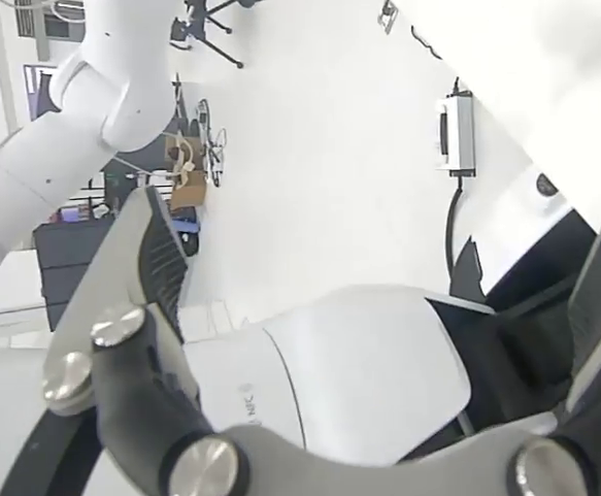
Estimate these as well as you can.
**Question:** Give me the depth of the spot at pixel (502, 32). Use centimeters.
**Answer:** 46.6 cm.

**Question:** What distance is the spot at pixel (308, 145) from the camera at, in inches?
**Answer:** 103.8 in.

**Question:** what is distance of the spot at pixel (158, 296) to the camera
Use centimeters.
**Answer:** 10.5 cm.

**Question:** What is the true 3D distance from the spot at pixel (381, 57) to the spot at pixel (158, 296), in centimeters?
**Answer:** 196.0 cm.

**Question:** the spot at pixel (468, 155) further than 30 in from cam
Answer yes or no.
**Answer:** Yes.

